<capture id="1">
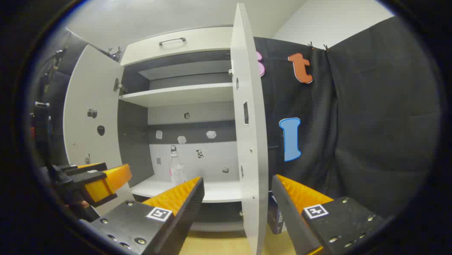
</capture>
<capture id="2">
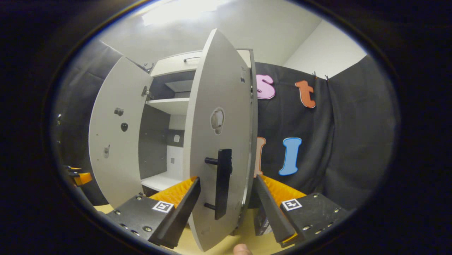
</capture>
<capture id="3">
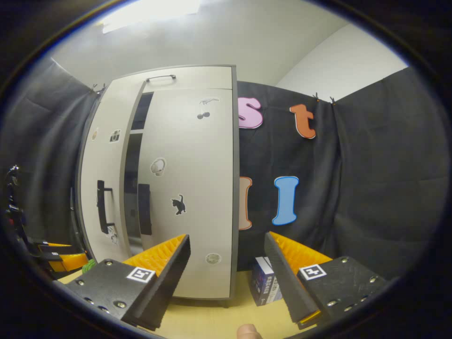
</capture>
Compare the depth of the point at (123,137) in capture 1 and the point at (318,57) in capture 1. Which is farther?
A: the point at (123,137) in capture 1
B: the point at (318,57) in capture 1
B: the point at (318,57) in capture 1
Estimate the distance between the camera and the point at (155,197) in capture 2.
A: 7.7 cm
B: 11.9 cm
A: 7.7 cm
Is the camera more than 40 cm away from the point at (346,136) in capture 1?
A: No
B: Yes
B: Yes
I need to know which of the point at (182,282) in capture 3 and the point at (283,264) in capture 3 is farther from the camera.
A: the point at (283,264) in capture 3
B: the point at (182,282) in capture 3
B: the point at (182,282) in capture 3
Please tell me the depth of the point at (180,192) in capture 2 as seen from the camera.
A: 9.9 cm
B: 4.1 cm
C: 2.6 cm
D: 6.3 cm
A: 9.9 cm
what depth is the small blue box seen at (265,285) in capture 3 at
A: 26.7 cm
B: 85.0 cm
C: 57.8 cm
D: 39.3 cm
D: 39.3 cm
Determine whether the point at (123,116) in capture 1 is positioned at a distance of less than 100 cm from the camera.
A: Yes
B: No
A: Yes
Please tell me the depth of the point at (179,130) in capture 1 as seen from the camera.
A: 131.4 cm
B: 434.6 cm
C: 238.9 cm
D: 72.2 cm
D: 72.2 cm
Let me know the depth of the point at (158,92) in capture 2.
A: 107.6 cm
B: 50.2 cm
B: 50.2 cm
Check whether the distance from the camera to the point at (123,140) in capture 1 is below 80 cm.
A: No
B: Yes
B: Yes
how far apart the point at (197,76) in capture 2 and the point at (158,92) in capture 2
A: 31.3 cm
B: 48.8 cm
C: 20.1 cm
B: 48.8 cm
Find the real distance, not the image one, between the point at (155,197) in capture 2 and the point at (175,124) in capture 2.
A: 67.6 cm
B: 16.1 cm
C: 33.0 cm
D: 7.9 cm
A: 67.6 cm
